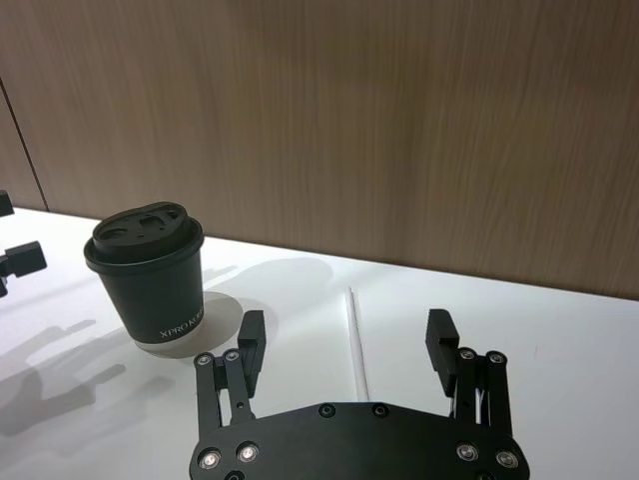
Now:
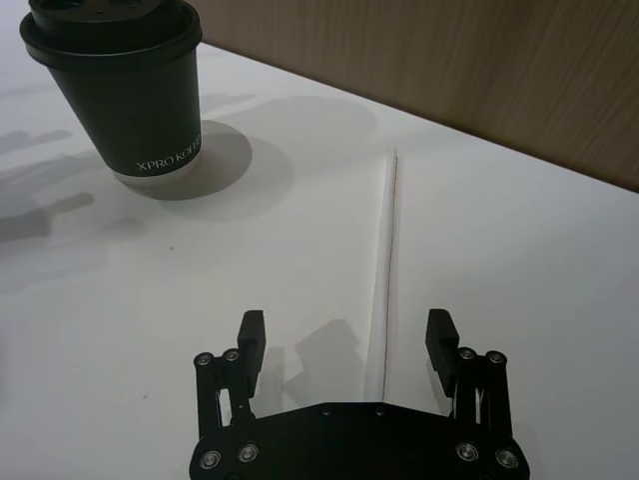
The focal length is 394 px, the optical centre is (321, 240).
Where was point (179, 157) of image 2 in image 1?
[191, 322]
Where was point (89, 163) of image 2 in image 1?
[116, 341]
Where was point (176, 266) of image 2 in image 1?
hidden
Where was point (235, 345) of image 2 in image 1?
hidden
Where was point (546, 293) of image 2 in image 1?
hidden
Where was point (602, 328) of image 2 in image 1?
[527, 385]
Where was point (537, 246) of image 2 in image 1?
[468, 336]
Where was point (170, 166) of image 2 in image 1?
[184, 330]
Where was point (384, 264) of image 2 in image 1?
[359, 372]
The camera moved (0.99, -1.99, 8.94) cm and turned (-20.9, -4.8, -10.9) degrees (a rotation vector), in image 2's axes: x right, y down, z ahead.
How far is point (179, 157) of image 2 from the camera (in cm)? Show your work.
Same point in image 1: (191, 322)
Lens distortion: small
Without the rotation = (191, 322) rotated by (20.9, 4.8, 10.9) degrees = (227, 155)
Parallax in x = 227 - 179 = 48 px
Pixels from centre = 227 - 321 = -94 px
Depth = (focal length * move right - pixels from centre * move ahead) / parallax = (394 * 0.99 - (-94) * 8.94) / 48 = (390.06 - (-840.36)) / 48 = 1230.42 / 48 = 25.6 cm
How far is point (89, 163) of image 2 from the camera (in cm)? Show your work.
Same point in image 1: (116, 341)
Lens distortion: small
Without the rotation = (116, 341) rotated by (20.9, 4.8, 10.9) degrees = (157, 159)
Parallax in x = 157 - 89 = 68 px
Pixels from centre = 157 - 321 = -164 px
Depth = (focal length * move right - pixels from centre * move ahead) / parallax = (394 * 0.99 - (-164) * 8.94) / 68 = (390.06 - (-1466.16)) / 68 = 1856.22 / 68 = 27.3 cm
